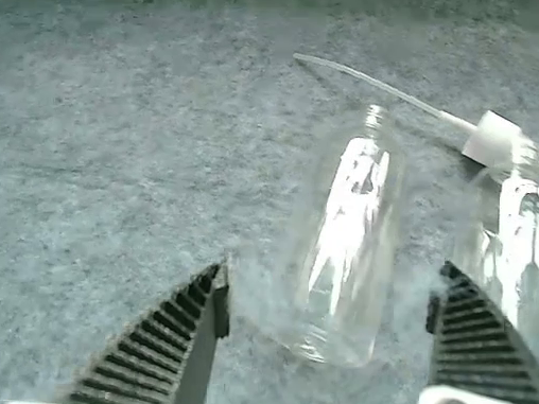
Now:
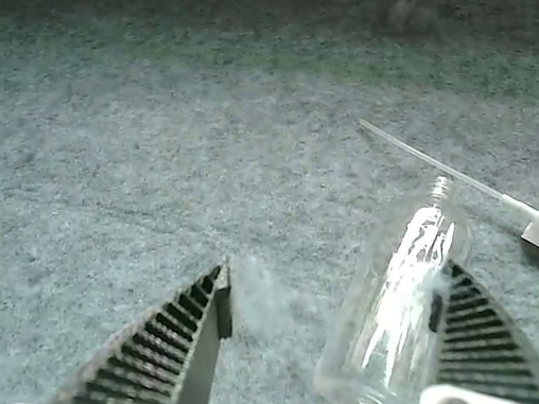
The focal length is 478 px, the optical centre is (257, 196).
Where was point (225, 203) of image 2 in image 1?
[158, 152]
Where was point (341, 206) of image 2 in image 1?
[278, 145]
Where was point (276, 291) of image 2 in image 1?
[217, 238]
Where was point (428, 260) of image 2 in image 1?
[363, 192]
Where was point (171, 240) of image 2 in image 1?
[104, 195]
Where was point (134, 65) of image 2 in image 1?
[47, 10]
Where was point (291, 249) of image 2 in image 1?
[230, 194]
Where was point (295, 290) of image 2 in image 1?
[237, 235]
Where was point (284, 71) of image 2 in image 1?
[209, 7]
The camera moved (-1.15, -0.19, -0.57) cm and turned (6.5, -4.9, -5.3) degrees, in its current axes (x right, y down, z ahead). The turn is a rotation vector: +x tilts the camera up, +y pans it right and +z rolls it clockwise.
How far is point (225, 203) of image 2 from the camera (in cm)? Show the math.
In image 1: (158, 152)
Lens distortion: small
Corrected for the turn = (158, 152) rotated by (-6.5, 4.9, 5.3) degrees = (202, 200)
Disparity in x = 202 - 225 = -23 px
Pixels from centre = 202 - 257 = -55 px
Depth = (focal length * move right - pixels from centre * move ahead) / disparity = (478 * (-1.15) - (-55) * (-0.57)) / (-23) = (-549.7 - 31.35) / (-23) = -581.05 / (-23) = 25.3 cm
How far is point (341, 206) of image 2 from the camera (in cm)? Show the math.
In image 1: (278, 145)
Lens distortion: small
Corrected for the turn = (278, 145) rotated by (-6.5, 4.9, 5.3) degrees = (321, 203)
Disparity in x = 321 - 341 = -20 px
Pixels from centre = 321 - 257 = 64 px
Depth = (focal length * move right - pixels from centre * move ahead) / disparity = (478 * (-1.15) - 64 * (-0.57)) / (-20) = (-549.7 - (-36.48)) / (-20) = -513.22 / (-20) = 25.7 cm
